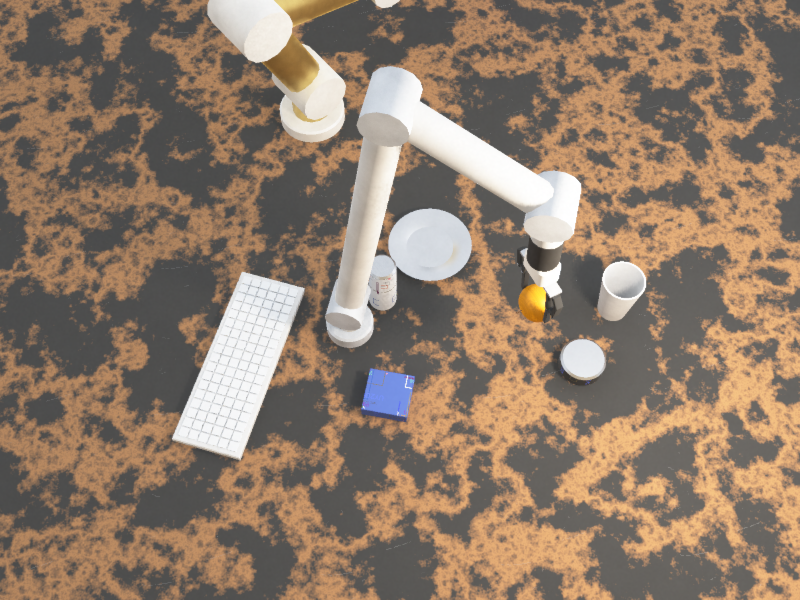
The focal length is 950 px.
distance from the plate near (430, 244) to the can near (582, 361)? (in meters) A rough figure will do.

0.4 m.

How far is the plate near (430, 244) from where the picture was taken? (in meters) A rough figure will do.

1.9 m.

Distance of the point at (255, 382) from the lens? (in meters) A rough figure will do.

1.8 m.

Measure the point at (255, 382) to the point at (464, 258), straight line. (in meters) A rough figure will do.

0.5 m.

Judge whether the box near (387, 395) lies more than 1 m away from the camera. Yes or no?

Yes.

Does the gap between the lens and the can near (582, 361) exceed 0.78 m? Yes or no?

Yes.

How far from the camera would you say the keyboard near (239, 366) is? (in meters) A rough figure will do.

1.8 m.

